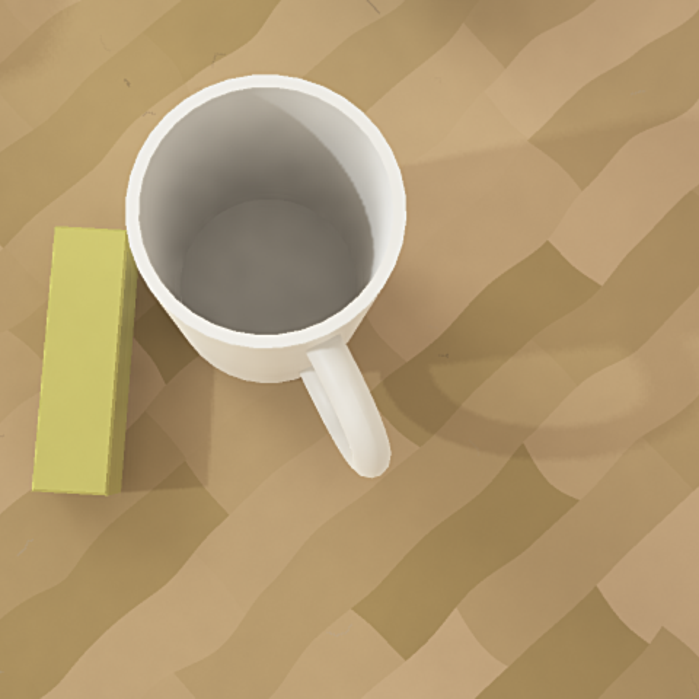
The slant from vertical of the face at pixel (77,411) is 90°.
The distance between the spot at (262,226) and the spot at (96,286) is 6.0 centimetres.
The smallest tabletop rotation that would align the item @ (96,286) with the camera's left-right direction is 87°.
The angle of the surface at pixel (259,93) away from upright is 1°.
